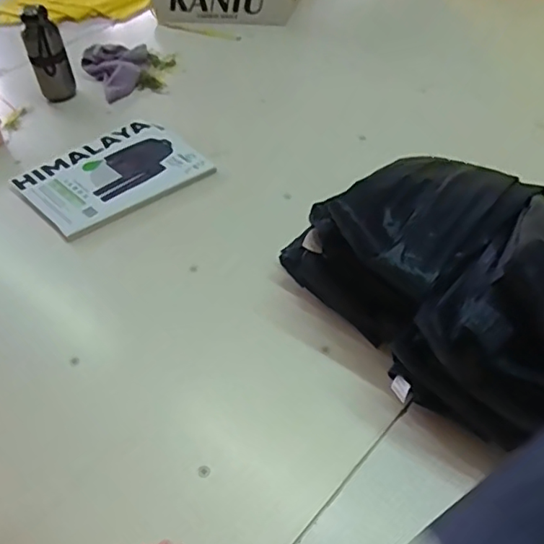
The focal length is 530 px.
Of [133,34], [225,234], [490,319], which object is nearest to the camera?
[490,319]

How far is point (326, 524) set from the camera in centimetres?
50.9

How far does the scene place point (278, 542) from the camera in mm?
497

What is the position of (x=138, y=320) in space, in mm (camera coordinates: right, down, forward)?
(-180, 68, 694)

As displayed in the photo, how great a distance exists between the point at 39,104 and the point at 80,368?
73.0 centimetres

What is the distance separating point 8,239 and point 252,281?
15.86 inches

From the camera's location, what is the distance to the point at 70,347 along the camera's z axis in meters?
0.669

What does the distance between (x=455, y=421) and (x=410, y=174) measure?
0.294 m

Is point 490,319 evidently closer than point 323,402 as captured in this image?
Yes

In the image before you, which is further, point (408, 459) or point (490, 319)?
point (408, 459)

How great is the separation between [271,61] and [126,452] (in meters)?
0.992

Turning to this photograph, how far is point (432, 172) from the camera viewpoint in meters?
0.685

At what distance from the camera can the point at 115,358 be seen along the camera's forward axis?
2.219 ft

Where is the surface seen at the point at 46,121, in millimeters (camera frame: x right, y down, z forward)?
(-467, -301, 1121)

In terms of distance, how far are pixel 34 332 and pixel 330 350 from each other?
402mm

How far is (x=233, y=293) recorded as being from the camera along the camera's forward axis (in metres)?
0.745

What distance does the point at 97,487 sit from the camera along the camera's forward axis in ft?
1.791

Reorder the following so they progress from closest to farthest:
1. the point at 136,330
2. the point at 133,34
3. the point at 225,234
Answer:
the point at 136,330 → the point at 225,234 → the point at 133,34

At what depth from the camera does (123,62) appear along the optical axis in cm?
124.1

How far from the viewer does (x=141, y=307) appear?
0.709 meters

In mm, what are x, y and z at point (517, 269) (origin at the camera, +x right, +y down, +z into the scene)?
(208, 1, 470)

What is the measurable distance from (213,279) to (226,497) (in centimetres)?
32.5

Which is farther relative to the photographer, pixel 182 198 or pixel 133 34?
pixel 133 34
